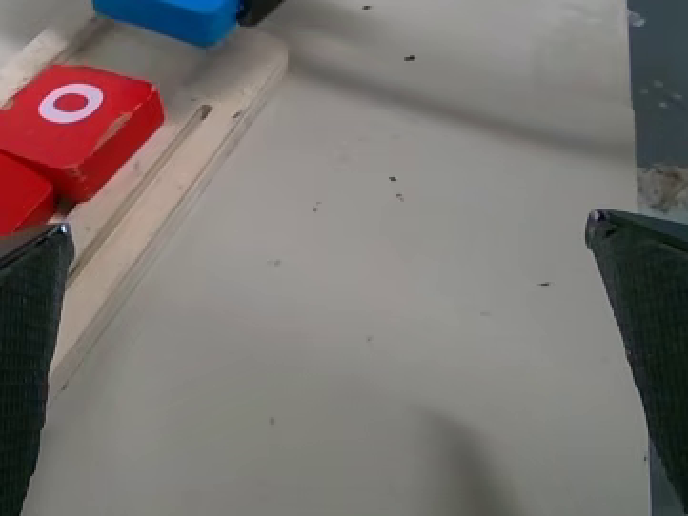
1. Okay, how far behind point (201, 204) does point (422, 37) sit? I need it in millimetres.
46
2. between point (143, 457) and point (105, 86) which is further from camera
point (105, 86)
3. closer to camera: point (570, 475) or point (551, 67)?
point (570, 475)
